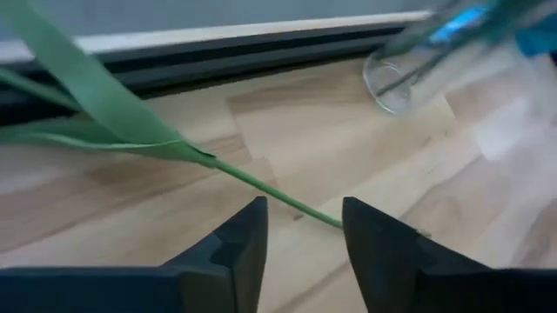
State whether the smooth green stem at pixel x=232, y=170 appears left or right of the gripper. I'd say left.
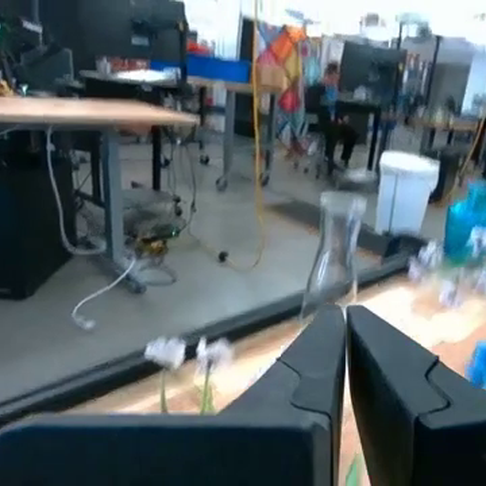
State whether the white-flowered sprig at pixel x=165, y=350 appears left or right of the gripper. I'd say left.
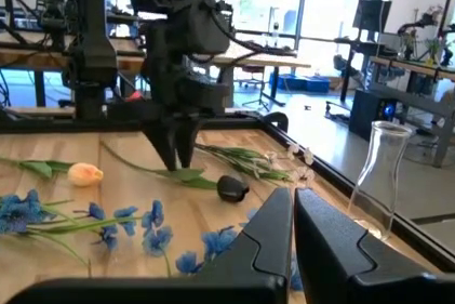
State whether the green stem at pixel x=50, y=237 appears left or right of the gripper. I'd say left.
